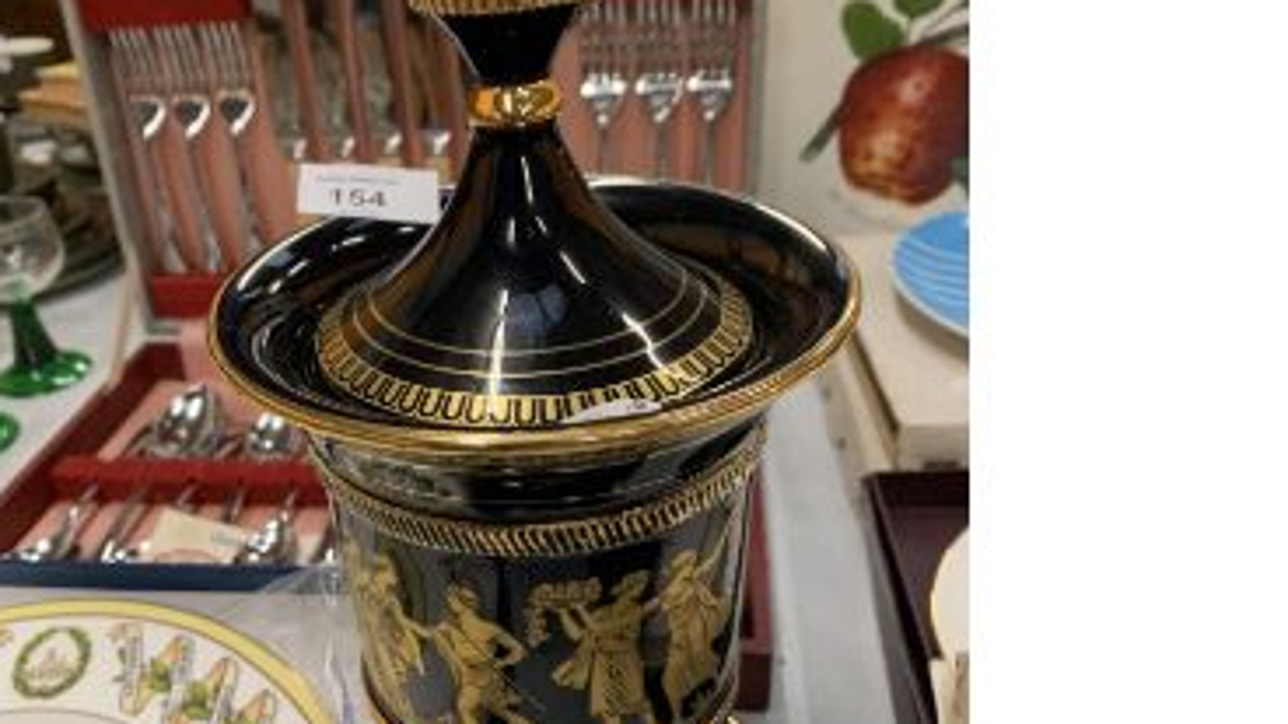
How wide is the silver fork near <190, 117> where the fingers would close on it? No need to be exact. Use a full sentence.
The width across the silver fork near <190, 117> works out to 21 millimetres.
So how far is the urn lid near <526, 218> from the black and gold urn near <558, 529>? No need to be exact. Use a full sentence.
The straight-line distance between the urn lid near <526, 218> and the black and gold urn near <558, 529> is 97 millimetres.
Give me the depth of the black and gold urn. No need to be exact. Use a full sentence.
Relative to the camera, the black and gold urn sits at a depth of 433 millimetres.
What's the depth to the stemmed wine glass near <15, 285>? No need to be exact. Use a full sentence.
The stemmed wine glass near <15, 285> sits 890 millimetres from the camera.
